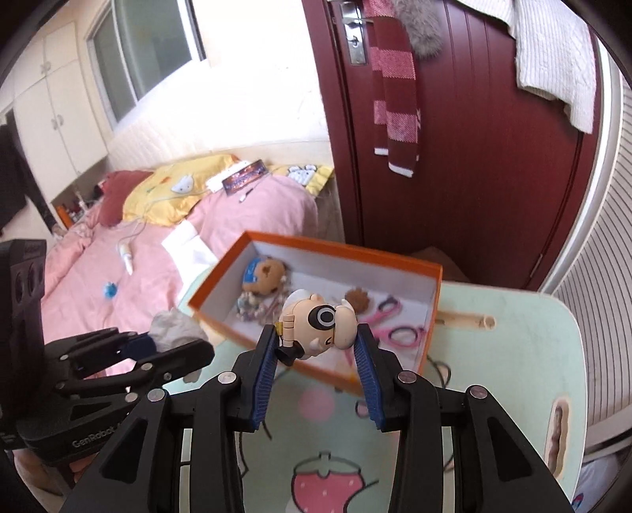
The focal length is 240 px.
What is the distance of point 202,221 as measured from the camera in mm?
671

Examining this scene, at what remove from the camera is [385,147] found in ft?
1.843

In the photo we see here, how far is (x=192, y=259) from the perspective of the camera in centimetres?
52.0

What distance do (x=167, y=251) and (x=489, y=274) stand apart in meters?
1.073

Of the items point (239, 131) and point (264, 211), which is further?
point (239, 131)

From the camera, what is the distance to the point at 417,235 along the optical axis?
771 mm

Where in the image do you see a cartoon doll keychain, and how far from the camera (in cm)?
[320,324], 11.3 cm

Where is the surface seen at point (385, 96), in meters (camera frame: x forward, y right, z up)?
(0.424, 0.155, 0.381)

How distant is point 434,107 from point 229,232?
1.999ft

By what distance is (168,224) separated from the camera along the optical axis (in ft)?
2.360

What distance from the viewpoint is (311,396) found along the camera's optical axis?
0.219m

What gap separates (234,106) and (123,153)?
1165mm

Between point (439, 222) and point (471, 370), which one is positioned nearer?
point (471, 370)

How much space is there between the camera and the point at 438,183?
23.88 inches

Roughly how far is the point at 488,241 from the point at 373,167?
17.52 inches

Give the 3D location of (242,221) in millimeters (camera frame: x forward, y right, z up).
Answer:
(592, -186, 120)

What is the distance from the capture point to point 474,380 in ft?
0.622

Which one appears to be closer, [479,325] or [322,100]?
[479,325]
